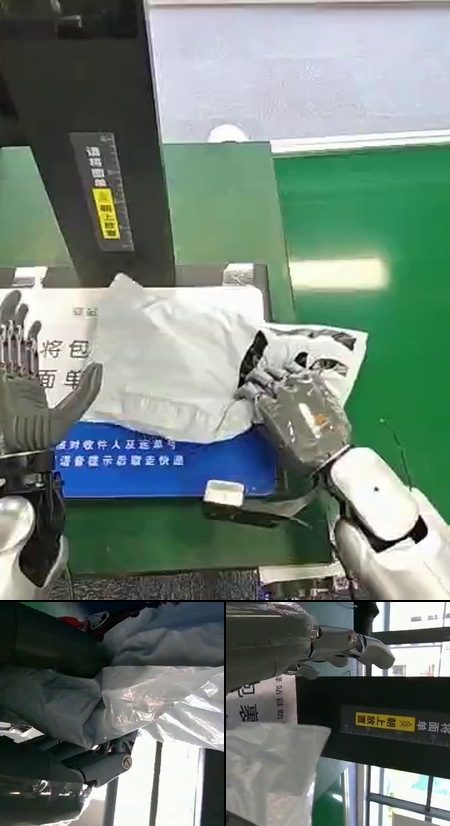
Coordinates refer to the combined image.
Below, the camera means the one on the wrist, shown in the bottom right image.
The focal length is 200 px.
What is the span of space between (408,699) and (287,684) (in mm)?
195

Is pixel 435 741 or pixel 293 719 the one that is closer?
pixel 435 741

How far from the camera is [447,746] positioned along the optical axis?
0.856 feet

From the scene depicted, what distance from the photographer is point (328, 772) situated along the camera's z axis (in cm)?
54.5

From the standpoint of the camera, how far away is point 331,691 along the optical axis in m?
0.329

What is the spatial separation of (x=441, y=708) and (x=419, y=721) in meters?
0.033

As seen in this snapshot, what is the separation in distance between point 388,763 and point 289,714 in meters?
0.182

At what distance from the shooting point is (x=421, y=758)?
280 millimetres

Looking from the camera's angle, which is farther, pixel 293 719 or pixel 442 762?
pixel 293 719

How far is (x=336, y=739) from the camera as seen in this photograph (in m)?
0.340

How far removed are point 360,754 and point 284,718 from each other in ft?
0.453

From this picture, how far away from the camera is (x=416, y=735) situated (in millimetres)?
278

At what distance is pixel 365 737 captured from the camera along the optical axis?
315mm

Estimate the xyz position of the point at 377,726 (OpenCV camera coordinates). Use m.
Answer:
(0.060, 0.020, 0.303)

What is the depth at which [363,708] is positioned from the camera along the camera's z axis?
0.308 metres

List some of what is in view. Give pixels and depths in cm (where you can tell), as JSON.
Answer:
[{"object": "parcel", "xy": [268, 770]}, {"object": "scanner post", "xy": [423, 728], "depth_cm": 27.2}]

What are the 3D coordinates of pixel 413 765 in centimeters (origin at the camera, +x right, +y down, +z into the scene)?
(11.0, 7.5, 28.8)
